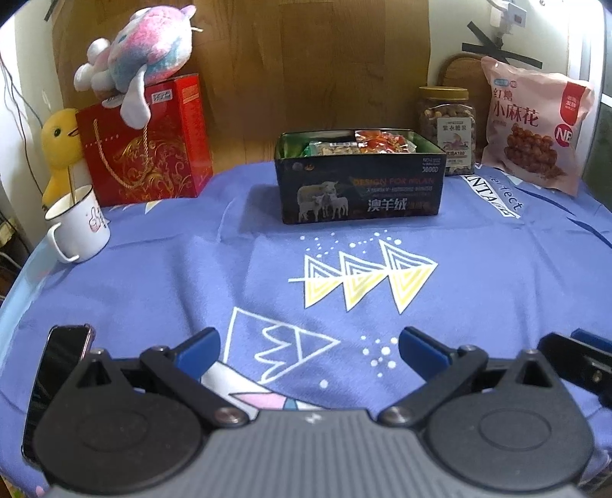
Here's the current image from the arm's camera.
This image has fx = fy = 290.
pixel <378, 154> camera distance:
287mm
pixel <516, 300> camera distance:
223mm
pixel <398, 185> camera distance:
312mm
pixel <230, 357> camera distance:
204mm
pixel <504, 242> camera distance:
285mm
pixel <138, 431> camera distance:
46mm
